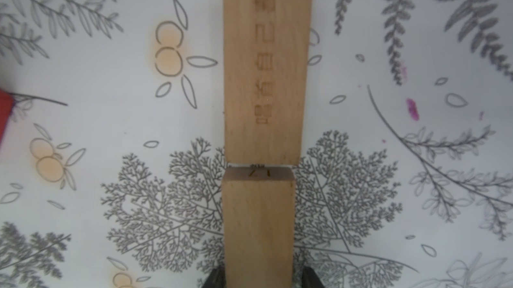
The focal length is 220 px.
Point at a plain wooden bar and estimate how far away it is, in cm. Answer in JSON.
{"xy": [257, 190], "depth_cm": 7.3}
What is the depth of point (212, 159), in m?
0.09
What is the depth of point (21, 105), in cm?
7.9
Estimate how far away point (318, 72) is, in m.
0.08
